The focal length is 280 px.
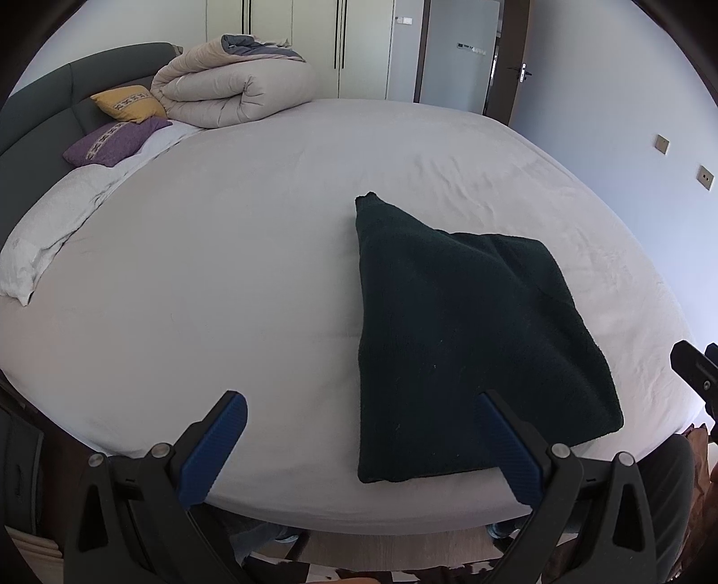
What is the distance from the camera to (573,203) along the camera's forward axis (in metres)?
0.464

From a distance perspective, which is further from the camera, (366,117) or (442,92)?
(442,92)

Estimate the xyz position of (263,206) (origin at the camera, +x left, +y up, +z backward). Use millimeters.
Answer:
(146, 158, -375)

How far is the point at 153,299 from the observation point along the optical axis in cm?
25.1

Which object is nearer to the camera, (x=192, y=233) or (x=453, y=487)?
(x=453, y=487)

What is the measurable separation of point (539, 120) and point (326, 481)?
8.183 feet

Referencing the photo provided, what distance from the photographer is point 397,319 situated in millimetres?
219

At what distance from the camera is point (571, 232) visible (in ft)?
1.224

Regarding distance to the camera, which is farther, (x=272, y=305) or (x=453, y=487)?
(x=272, y=305)

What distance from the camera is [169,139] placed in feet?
2.353

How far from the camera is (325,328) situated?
242 millimetres

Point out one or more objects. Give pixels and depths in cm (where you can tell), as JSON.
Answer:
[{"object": "purple pillow", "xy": [112, 141]}, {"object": "rolled beige duvet", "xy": [234, 94], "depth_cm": 77.8}, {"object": "dark green knit garment", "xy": [466, 332], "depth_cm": 21.5}, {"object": "white bed", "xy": [224, 269], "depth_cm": 28.5}, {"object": "yellow pillow", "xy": [128, 103]}, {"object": "dark headboard", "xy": [40, 107]}]

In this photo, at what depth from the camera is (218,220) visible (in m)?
0.352

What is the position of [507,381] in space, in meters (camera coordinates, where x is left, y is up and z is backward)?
(-0.114, -0.054, -0.188)

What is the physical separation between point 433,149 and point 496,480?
0.685m

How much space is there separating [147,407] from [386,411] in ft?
0.667

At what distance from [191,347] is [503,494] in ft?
0.947

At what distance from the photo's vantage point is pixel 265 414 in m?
0.190
